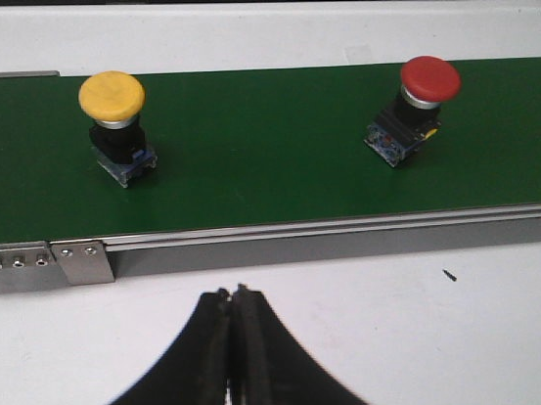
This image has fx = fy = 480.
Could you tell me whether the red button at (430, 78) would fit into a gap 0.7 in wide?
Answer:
No.
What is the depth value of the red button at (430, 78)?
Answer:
0.319 m.
